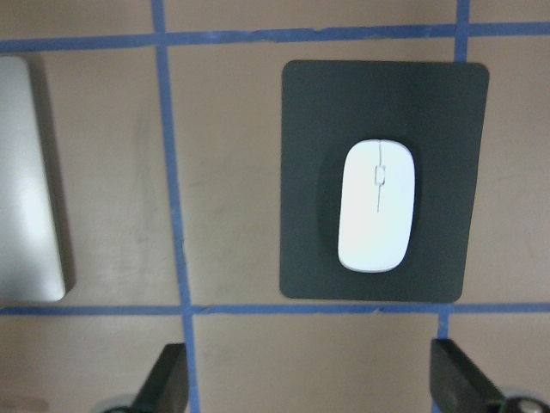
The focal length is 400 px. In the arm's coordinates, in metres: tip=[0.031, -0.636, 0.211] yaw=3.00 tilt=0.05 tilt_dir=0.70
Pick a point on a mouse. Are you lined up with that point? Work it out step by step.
Mouse: pixel (376, 206)
Spot straight below the gripper: (298, 237)
Offset right in the picture: about 0.063 m
Offset up in the picture: about 0.030 m
Picture right, in the arm's axes = (cos(yaw), sin(yaw)) = (cos(3.00), sin(3.00)) = (-0.990, 0.141)
Picture up, in the arm's axes = (-sin(yaw), cos(yaw)) = (-0.141, -0.990)
Move = offset right * picture right + offset up * picture up = 0.063 * (-0.990, 0.141) + 0.030 * (-0.141, -0.990) = (-0.067, -0.021) m
Target = tip + move = (0.031, -0.636) + (-0.067, -0.021) = (-0.036, -0.657) m
Length of the move = sqrt((-0.067)^2 + (-0.021)^2) = 0.070 m
Lined up (within 0.02 m)? 0.070 >= 0.02, so no
